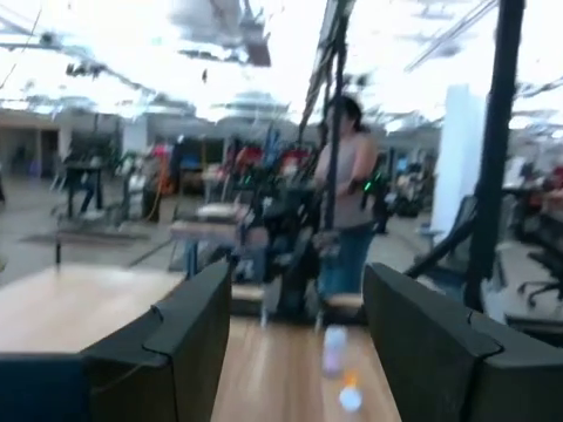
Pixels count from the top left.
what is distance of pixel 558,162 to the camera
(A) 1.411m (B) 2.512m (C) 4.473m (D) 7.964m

(C)

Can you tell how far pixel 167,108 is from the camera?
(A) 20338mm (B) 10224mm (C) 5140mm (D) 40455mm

(C)

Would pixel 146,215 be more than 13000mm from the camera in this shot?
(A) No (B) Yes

(A)

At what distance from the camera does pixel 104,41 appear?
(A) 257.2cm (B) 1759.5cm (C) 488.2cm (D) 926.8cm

(C)

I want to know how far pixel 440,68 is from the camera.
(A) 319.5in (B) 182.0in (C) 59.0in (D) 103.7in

(B)

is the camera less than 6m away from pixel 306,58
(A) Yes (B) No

(A)

